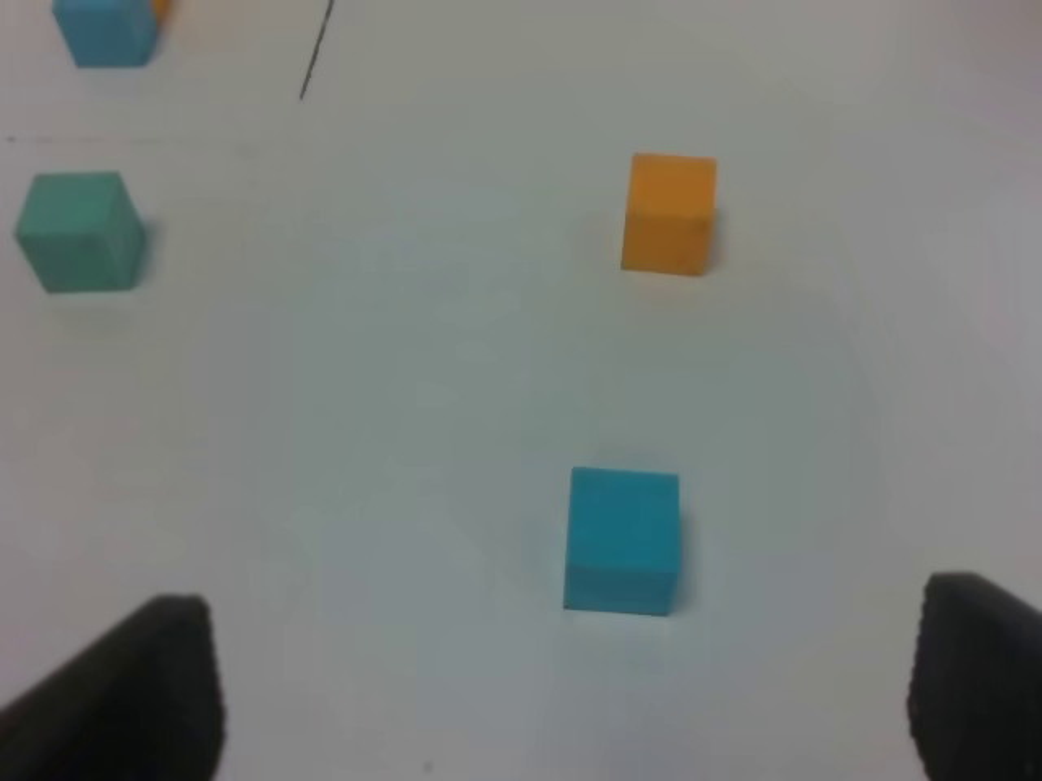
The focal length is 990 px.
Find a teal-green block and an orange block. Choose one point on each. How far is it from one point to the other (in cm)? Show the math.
Teal-green block: pixel (78, 231), depth: about 45.7 cm
Orange block: pixel (669, 215), depth: about 46.2 cm
Offset across the image: about 27.1 cm
Depth offset = 46.2 - 45.7 = 0.5 cm
Straight-line distance = sqrt(offset across the image^2 + depth offset^2) = sqrt(27.1^2 + 0.5^2) = 27.1 cm
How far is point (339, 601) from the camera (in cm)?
38.9
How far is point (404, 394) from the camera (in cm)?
45.0
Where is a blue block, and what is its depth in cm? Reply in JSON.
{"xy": [622, 542], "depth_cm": 36.0}
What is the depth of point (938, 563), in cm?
39.5
